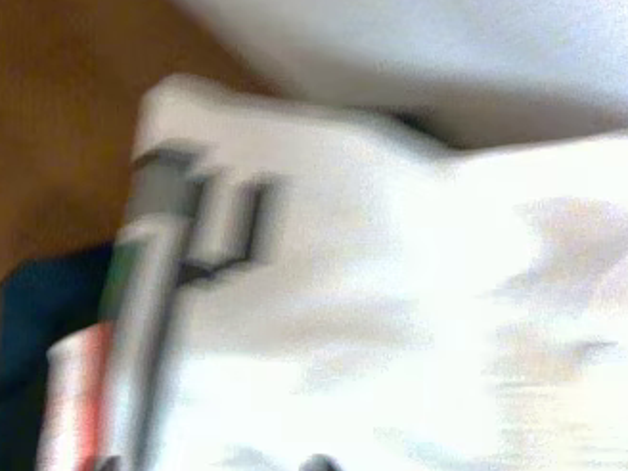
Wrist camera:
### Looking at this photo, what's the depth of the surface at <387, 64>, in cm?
Approximately 34.3 cm.

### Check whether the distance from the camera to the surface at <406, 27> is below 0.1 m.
no

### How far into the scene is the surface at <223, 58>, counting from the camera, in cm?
Depth: 40.9 cm.

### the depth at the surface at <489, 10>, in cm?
The depth is 28.3 cm.

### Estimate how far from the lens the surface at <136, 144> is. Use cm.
About 36.8 cm from the camera.

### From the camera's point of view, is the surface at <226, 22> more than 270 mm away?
yes

